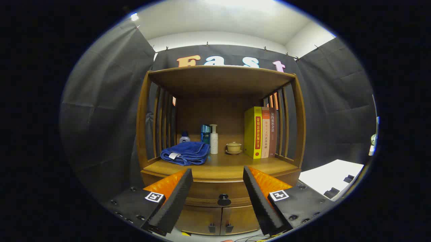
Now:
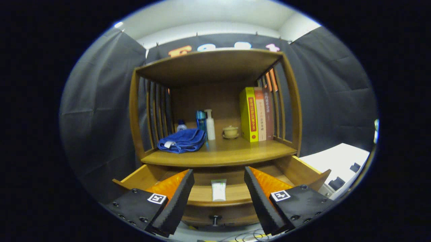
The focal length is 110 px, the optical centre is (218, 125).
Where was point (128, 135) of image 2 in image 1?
[126, 139]
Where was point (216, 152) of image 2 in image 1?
[219, 166]
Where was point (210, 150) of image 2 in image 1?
[212, 164]
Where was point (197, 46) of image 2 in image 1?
[206, 56]
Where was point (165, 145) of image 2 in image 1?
[170, 156]
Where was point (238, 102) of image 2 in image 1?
[243, 119]
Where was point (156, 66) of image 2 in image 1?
[168, 73]
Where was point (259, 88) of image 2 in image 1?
[266, 108]
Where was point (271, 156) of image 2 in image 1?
[274, 172]
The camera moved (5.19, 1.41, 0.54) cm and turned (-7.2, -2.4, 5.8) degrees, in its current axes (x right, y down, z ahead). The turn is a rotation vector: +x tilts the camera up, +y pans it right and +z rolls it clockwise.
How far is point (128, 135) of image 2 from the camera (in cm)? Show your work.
Same point in image 1: (126, 139)
Lens distortion: too large to triangulate
Depth by eye ≈ 71.2 cm
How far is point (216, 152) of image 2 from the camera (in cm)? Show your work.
Same point in image 1: (219, 166)
Lens distortion: too large to triangulate
Depth by eye ≈ 39.9 cm
